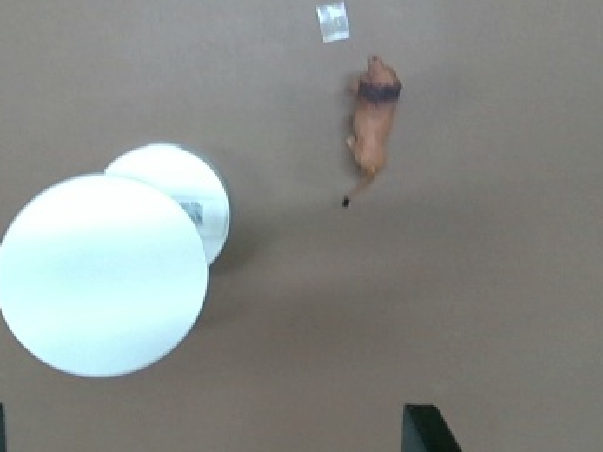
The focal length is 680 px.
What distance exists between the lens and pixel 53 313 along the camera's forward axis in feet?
1.230

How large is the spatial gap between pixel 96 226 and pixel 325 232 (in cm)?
27.4

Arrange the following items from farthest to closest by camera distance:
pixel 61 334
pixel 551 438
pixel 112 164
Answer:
1. pixel 551 438
2. pixel 112 164
3. pixel 61 334

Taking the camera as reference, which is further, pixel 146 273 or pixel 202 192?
pixel 202 192

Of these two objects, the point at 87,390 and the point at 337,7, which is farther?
the point at 87,390

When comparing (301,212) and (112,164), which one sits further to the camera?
(301,212)

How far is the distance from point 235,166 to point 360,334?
0.628 ft

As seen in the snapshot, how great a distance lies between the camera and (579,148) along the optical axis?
0.618 metres

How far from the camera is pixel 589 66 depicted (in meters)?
0.605

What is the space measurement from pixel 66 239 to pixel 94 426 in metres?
0.313

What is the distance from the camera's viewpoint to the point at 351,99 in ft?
1.932

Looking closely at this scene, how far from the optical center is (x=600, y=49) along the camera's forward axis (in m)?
0.603

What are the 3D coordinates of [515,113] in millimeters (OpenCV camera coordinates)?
(189, -100, 606)

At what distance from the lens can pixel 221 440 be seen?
2.083 ft

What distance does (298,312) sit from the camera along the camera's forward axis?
0.620 metres

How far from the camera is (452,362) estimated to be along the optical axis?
0.642 metres

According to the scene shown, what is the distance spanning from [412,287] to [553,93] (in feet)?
0.700

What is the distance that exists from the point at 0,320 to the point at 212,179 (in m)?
0.233

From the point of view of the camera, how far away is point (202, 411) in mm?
628

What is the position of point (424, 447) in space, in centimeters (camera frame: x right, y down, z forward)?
(2.3, 4.2, 13.6)

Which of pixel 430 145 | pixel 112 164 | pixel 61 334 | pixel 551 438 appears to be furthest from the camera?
pixel 551 438

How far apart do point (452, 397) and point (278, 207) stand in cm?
24.0

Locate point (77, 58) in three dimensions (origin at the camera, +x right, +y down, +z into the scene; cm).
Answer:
(-19.3, -14.4, 55.8)
